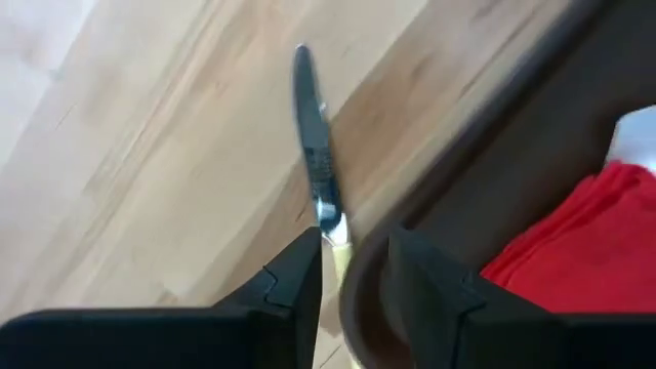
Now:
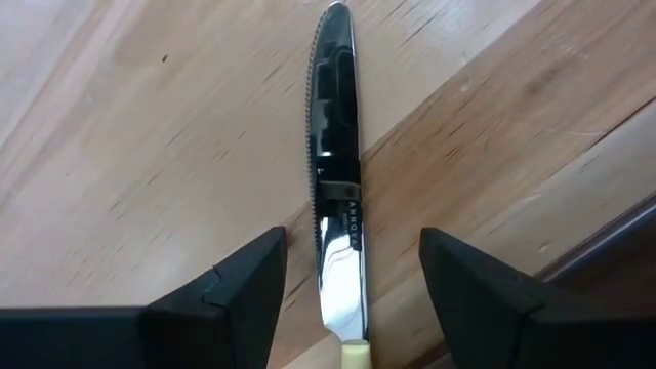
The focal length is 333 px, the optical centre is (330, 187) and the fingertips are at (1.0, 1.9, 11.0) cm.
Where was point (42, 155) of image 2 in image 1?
[156, 144]
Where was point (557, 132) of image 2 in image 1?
[435, 95]
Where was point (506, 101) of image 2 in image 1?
[402, 84]
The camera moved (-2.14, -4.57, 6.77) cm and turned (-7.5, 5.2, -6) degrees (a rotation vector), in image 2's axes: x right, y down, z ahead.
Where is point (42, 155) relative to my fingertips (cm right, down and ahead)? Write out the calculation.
Match in image 1: (156, 144)
Lens distortion: small
With the camera's turn undone = (156, 144) rotated by (7.5, -5.2, 6) degrees = (118, 74)
Disparity in y = 74 - 155 = -81 px
Pixels from centre = 74 - 187 = -113 px
Depth = (focal length · move down - pixels from centre · move ahead) / disparity = (333 · (-4.57) - (-113) · 6.77) / (-81) = (-1521.81 - (-765.01)) / (-81) = -756.8 / (-81) = 9.3 cm
Right of the camera = (x - centre x) · depth / focal length = (42 - 330) · 9.3 / 333 = -8.0 cm
Down from the camera = (y - centre y) · depth / focal length = (155 - 187) · 9.3 / 333 = -0.9 cm
From the fingertips = (right, down, depth) - fingertips = (-8.0, -0.9, 9.3) - (1.0, 1.9, 11.0) = (-9.0, -2.8, -1.7) cm
Is that point where the fingertips would close? no
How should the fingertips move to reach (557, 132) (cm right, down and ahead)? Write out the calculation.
Match in image 1: (435, 95)
Lens distortion: small
With the camera's turn undone = (435, 95) rotated by (7.5, -5.2, 6) degrees = (418, 60)
Disparity in x = 418 - 557 = -139 px
Pixels from centre = 418 - 330 = 88 px
Depth = (focal length · move right - pixels from centre · move ahead) / disparity = (333 · (-2.14) - 88 · 6.77) / (-139) = (-712.62 - 595.76) / (-139) = -1308.38 / (-139) = 9.4 cm
Right of the camera = (x - centre x) · depth / focal length = (557 - 330) · 9.4 / 333 = 6.4 cm
Down from the camera = (y - centre y) · depth / focal length = (132 - 187) · 9.4 / 333 = -1.6 cm
From the fingertips = (right, down, depth) - fingertips = (6.4, -1.6, 9.4) - (1.0, 1.9, 11.0) = (5.4, -3.5, -1.6) cm
Is that point where the fingertips would close? no
